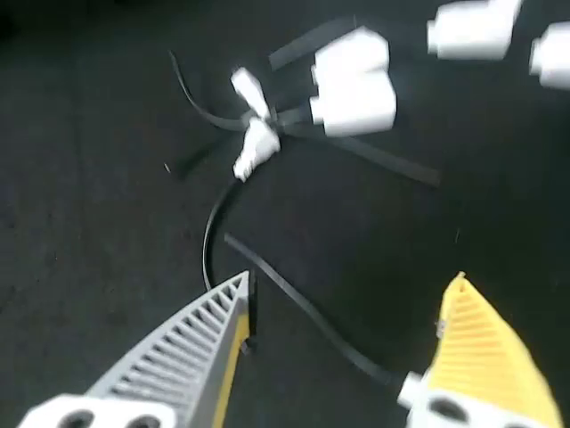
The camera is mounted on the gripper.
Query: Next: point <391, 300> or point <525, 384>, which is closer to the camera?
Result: point <525, 384>
